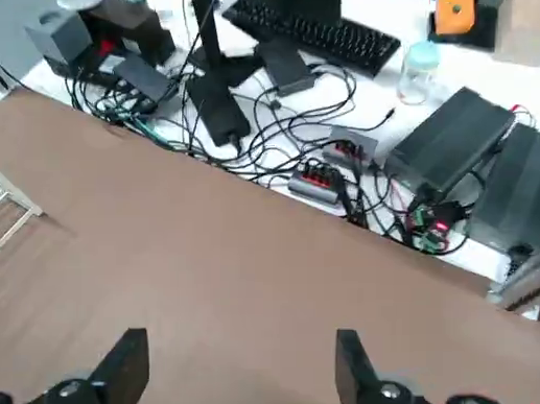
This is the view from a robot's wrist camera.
Prompt: For this image, is the surface at (413, 10) less than 90 inches away from the camera? True or false?
Response: True.

Prompt: Which one is farther, camera-wise: the surface at (346, 108) or the surface at (57, 326)?
Response: The surface at (346, 108).

Prompt: So how far is the surface at (413, 10) from the surface at (346, 108)?
Response: ~14.9 inches.

Prompt: Please determine how far apart the surface at (262, 359) and the surface at (422, 234) are.
Response: ~13.7 inches.

Prompt: What's the length of the vector from the surface at (4, 231) to the surface at (57, 326)?
Response: ~9.5 inches.

Prompt: Guess how far the surface at (262, 359) is from the lens.
Response: ~24.4 inches.

Prompt: If I'm looking through this camera, how far away is the surface at (422, 234)?
Response: ~28.0 inches.

